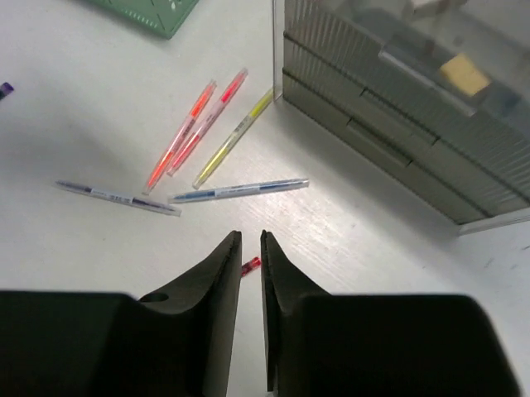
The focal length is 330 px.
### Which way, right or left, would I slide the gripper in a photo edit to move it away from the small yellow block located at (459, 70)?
Left.

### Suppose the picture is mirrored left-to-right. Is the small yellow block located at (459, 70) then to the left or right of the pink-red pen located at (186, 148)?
Left.

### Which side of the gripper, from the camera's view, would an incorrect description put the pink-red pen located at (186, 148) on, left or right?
Right.

